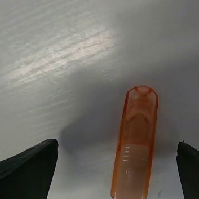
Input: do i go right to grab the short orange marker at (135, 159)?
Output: yes
